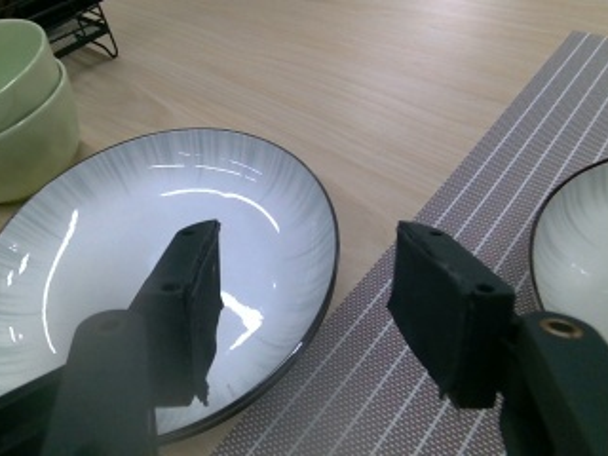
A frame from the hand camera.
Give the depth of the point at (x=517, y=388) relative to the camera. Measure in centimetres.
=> Around 7 centimeters
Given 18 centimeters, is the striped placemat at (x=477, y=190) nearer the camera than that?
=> No
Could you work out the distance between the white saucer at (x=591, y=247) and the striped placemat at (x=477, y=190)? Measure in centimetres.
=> Around 7 centimeters
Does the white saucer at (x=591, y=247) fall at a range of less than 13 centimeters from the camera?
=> No
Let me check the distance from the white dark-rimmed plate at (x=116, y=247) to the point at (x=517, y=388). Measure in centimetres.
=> Around 21 centimeters
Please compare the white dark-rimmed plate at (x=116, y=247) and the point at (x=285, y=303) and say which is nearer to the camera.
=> The point at (x=285, y=303)
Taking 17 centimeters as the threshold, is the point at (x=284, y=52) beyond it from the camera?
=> Yes
